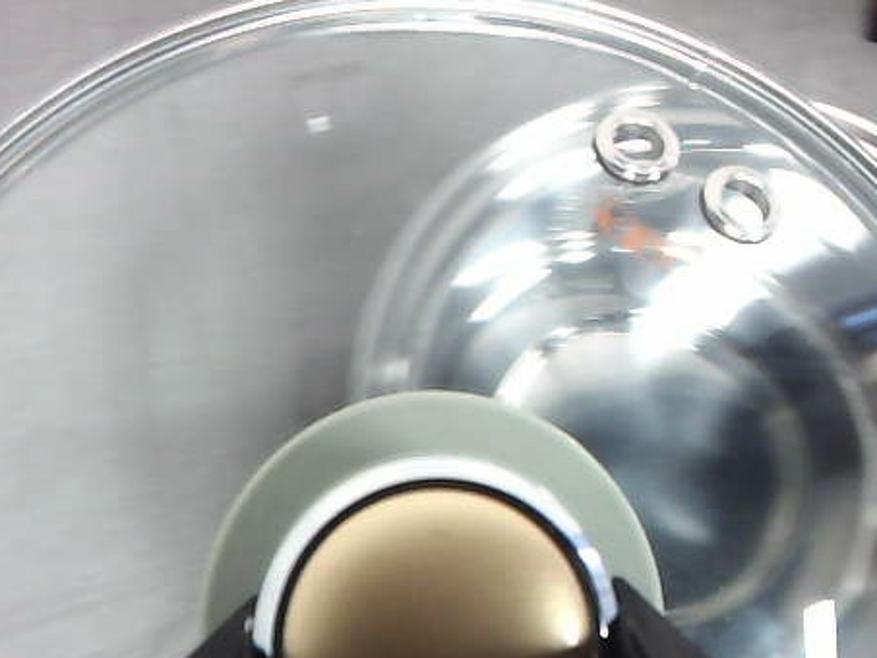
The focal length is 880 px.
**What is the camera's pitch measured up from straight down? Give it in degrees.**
19°

